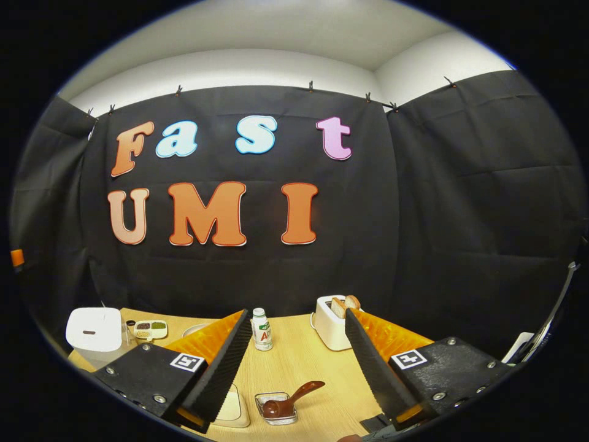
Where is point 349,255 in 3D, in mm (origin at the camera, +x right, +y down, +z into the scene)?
(273, 195, 934)

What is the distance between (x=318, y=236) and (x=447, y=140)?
32.61 inches

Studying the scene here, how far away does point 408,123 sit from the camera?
839 millimetres

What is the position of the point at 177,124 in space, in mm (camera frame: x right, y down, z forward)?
(-606, -567, 762)

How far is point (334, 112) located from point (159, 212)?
3.513 ft

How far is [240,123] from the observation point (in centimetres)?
82.1

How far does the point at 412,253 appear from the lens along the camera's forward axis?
0.849 metres

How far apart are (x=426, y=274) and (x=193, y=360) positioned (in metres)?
0.985

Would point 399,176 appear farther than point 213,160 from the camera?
Yes

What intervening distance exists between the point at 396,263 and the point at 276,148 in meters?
0.933

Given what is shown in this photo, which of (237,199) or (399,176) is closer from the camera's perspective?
(237,199)

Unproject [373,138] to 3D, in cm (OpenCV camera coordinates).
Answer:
(43.8, -52.6, 94.4)

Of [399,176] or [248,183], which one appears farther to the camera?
[399,176]

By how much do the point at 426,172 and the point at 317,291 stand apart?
34.10 inches

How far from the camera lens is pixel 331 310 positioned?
0.552 m

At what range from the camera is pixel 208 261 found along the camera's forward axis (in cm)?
82.1

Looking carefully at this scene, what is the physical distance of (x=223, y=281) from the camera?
0.835m

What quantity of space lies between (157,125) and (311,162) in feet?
2.864

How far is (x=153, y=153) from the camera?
74.6 cm

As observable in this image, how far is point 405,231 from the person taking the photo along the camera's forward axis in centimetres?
91.5

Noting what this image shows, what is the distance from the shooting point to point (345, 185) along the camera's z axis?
0.923 meters
